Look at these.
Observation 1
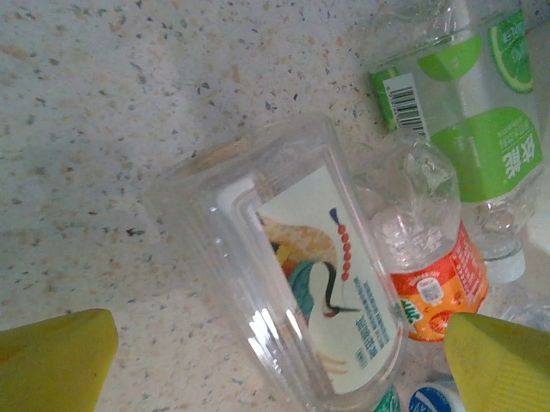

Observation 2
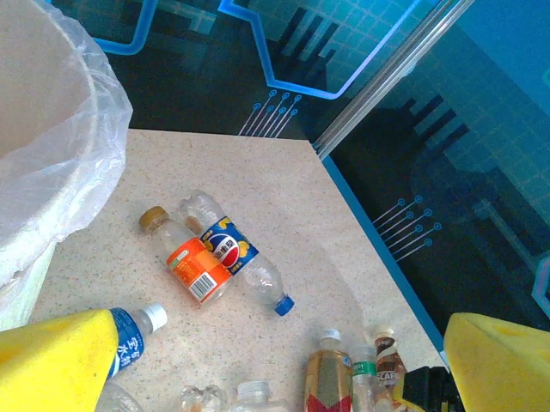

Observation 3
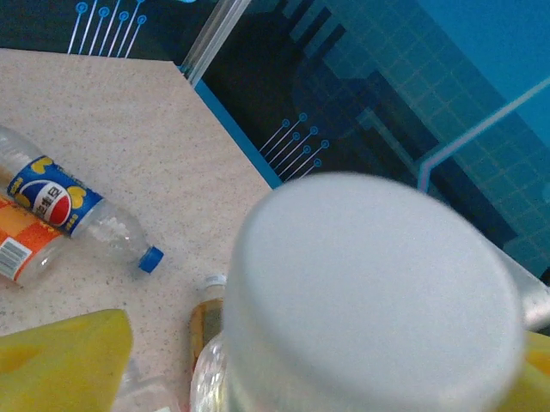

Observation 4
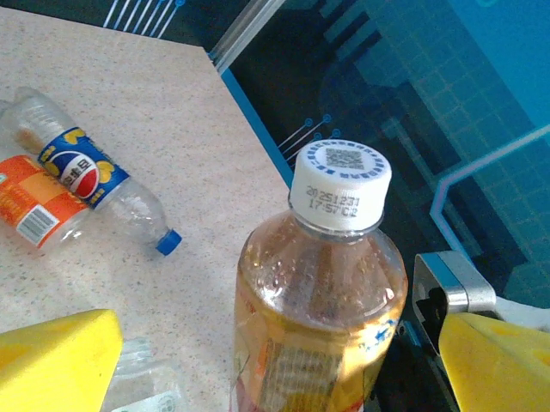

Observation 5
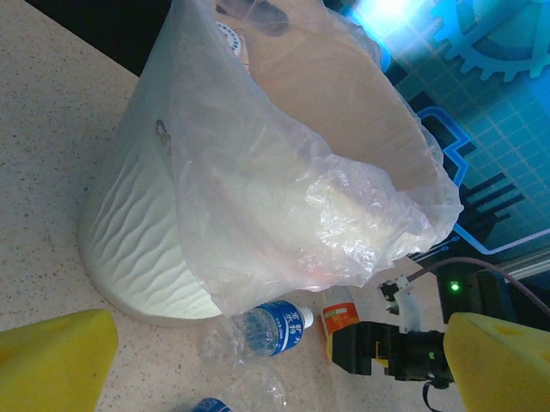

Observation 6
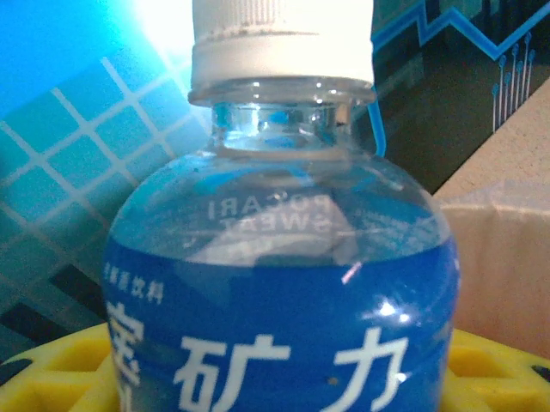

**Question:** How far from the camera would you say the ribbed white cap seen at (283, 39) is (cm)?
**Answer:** The camera is 6.0 cm from the ribbed white cap seen at (283, 39).

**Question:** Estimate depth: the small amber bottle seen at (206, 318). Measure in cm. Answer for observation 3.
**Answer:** Approximately 38.7 cm.

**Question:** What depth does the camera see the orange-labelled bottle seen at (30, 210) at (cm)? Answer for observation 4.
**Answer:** About 29.8 cm from the camera.

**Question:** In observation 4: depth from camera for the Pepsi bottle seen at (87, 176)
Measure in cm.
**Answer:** It's about 35.3 cm away.

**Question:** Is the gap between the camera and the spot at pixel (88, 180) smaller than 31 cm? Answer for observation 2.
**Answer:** yes

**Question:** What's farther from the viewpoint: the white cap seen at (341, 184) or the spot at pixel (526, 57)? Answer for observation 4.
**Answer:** It would be the spot at pixel (526, 57).

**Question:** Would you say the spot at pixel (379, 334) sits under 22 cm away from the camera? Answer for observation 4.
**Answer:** yes

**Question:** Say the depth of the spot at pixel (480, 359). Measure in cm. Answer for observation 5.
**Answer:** The camera is 7.8 cm from the spot at pixel (480, 359).

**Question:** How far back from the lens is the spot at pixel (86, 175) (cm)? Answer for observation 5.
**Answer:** Around 40.5 cm.

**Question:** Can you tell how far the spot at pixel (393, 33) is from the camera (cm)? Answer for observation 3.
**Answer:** Close to 56.7 cm.

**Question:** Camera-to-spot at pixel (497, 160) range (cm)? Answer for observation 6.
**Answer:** The camera is 55.1 cm from the spot at pixel (497, 160).

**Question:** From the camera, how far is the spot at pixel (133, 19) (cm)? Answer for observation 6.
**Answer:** Looks like 22.7 cm.

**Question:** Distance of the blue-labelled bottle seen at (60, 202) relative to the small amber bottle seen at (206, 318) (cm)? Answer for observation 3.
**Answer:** That's roughly 20.3 cm.

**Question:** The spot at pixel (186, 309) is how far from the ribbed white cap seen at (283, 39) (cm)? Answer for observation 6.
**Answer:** They're about 4.9 cm apart.

